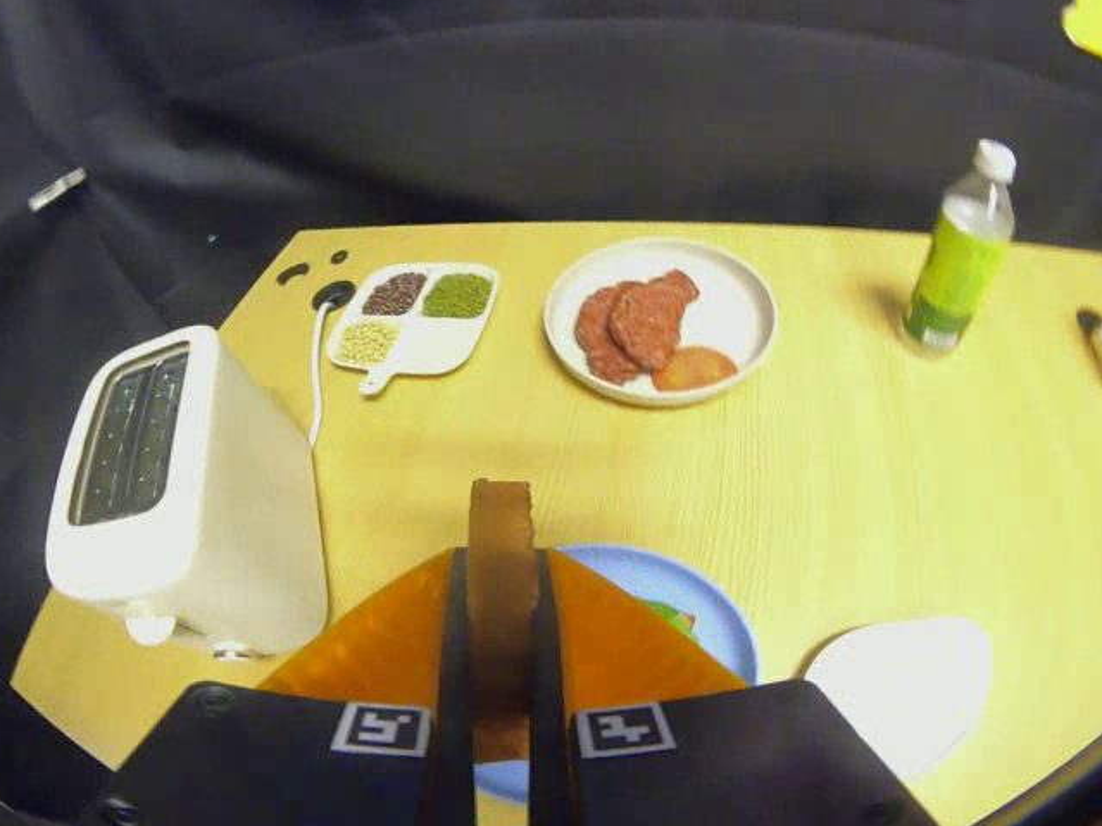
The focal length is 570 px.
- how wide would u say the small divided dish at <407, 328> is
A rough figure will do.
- 0.18 m
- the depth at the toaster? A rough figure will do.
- 0.24 m
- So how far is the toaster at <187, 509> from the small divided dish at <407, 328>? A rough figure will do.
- 0.33 m
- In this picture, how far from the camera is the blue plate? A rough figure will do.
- 0.31 m
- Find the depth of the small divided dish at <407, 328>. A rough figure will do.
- 0.54 m
